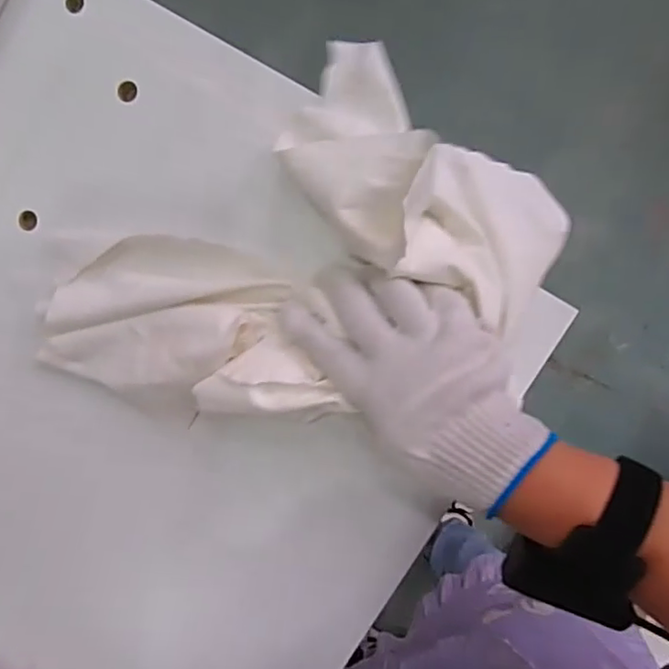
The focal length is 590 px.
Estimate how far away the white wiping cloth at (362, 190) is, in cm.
37.9
